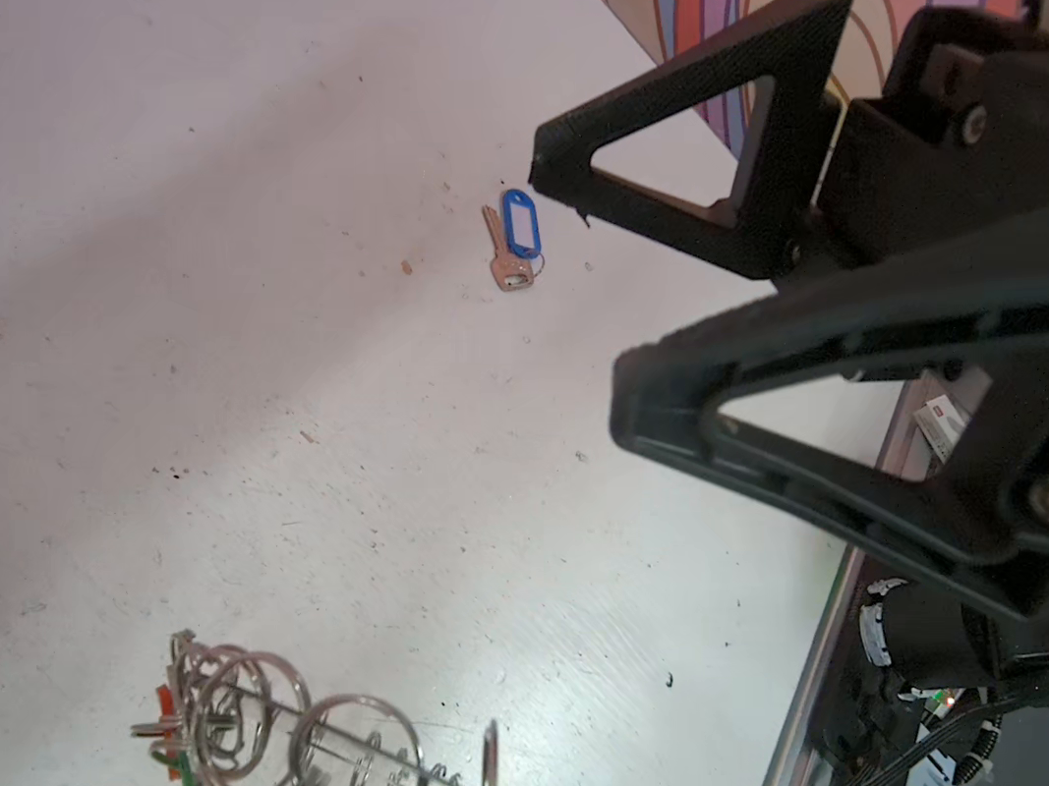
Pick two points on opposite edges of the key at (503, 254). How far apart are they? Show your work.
Physical size ≈ 4.9 cm
Edge pixels: (482, 211), (521, 289)
Size in the image = √((521 − 482)² + (289 − 211)²) = 87 px
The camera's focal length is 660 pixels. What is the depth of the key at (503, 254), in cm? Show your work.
Distance from the camera = focal length × physical size ÷ size in the image = 660 × 4.9 ÷ 87 = 37.2 cm
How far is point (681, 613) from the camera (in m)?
0.371
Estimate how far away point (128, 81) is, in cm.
31.9
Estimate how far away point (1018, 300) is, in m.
0.082
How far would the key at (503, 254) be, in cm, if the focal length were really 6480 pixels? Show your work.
Distance from the camera = focal length × physical size ÷ size in the image = 6480 × 4.9 ÷ 87 = 365.0 cm
